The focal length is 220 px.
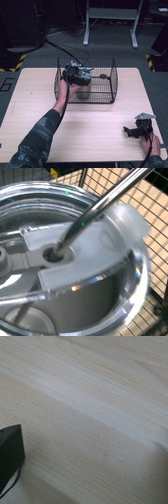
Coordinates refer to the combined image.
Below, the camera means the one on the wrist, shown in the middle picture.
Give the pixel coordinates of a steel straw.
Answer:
(120, 187)

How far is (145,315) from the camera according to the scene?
279 mm

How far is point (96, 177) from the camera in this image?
1.508 feet

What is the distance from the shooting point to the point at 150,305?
0.954ft

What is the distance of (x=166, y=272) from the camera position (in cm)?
33.8

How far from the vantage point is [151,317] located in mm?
280
